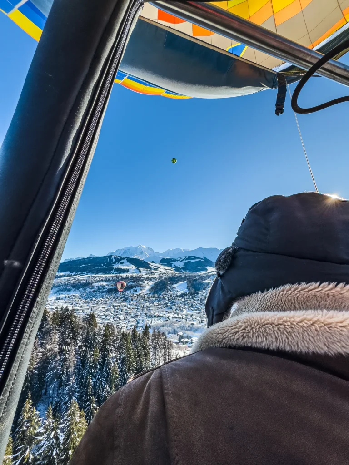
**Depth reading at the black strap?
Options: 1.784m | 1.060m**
1.060m

